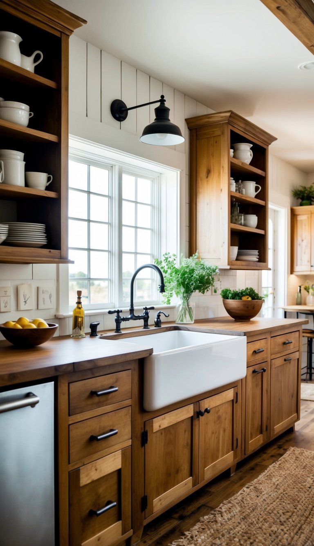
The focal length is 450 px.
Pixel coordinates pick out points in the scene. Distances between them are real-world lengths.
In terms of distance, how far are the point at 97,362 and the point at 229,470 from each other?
150 cm

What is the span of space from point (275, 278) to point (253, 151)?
2.14 m

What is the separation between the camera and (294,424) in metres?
3.76

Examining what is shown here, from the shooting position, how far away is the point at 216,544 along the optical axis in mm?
2014

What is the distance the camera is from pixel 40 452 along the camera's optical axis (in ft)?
5.04

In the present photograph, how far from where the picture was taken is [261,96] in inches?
142

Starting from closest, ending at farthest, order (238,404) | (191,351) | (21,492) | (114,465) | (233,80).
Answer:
(21,492)
(114,465)
(191,351)
(238,404)
(233,80)

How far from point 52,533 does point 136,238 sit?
2092 millimetres

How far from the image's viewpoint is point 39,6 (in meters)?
1.96

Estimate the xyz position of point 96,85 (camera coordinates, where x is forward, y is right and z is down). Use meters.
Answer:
(2.75, -0.37, -1.14)

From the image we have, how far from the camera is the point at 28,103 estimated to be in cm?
223

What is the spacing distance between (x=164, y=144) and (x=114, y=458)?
1.75 metres

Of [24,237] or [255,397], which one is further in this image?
[255,397]

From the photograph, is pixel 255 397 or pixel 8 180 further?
pixel 255 397

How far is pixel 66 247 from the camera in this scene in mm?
2135

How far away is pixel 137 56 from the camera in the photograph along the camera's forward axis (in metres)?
2.90

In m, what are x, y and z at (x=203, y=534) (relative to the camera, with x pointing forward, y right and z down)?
(2.08, 0.22, 1.21)

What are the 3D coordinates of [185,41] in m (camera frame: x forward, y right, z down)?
(2.73, 0.17, -1.40)

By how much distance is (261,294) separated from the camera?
522 centimetres

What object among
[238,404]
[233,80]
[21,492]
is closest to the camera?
[21,492]

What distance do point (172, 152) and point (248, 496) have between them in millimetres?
2354

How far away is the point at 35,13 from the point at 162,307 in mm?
1971
